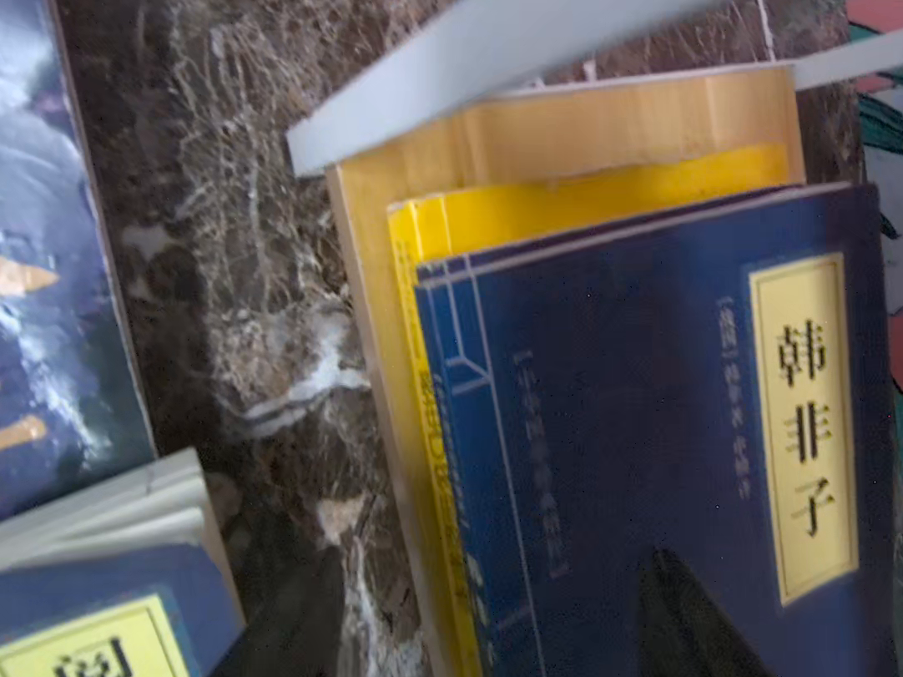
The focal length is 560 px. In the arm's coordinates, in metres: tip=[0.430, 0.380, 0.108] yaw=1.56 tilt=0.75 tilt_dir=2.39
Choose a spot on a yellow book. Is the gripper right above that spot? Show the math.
Yellow book: at (557, 203)
Spot straight below the gripper: (323, 459)
Error right in the picture ~ 0.044 m
Error up in the picture ~ 0.067 m
Picture right, in the arm's axes = (cos(yaw), sin(yaw)) = (cos(1.56), sin(1.56)) = (0.011, 1.000)
Picture up, in the arm's axes = (-sin(yaw), cos(yaw)) = (-1.000, 0.011)
Move = error right * picture right + error up * picture up = 0.044 * (0.011, 1.000) + 0.067 * (-1.000, 0.011) = (-0.067, 0.045) m
New position = tip + move = (0.430, 0.380) + (-0.067, 0.045) = (0.363, 0.425) m
Distance to move = sqrt((-0.067)**2 + 0.045**2) = 0.081 m
Lined up (within 0.02 m)? 0.081 >= 0.02, so no
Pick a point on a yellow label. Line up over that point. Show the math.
Yellow label: at (805, 428)
Spot straight below the gripper: (323, 459)
Error right in the picture ~ 0.110 m
Error up in the picture ~ 0.010 m
Picture right, in the arm's axes = (cos(yaw), sin(yaw)) = (cos(1.56), sin(1.56)) = (0.011, 1.000)
Picture up, in the arm's axes = (-sin(yaw), cos(yaw)) = (-1.000, 0.011)
Move = error right * picture right + error up * picture up = 0.110 * (0.011, 1.000) + 0.010 * (-1.000, 0.011) = (-0.009, 0.110) m
New position = tip + move = (0.430, 0.380) + (-0.009, 0.110) = (0.421, 0.490) m
Distance to move = sqrt((-0.009)**2 + 0.110**2) = 0.110 m
Already lined up (within 0.02 m)? 0.110 >= 0.02, so no
